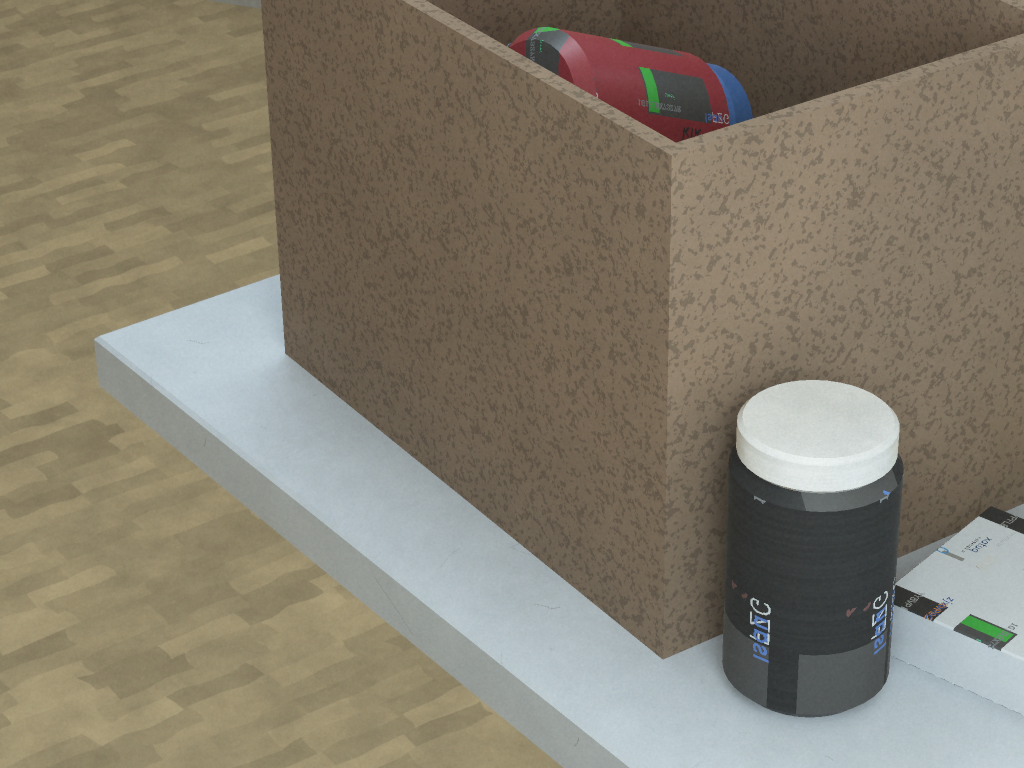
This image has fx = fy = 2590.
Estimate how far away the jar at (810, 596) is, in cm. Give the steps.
Physical span ≈ 12.8 cm
Endpoints: (807, 716), (818, 380)
Span in the image = √((818 − 807)² + (716 − 380)²) = 336 px
Distance = focal length × physical span / span in the image = 2590 × 12.8 / 336 = 98.7 cm
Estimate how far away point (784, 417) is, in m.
0.95
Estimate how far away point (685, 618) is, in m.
1.02
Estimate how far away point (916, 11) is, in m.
1.08
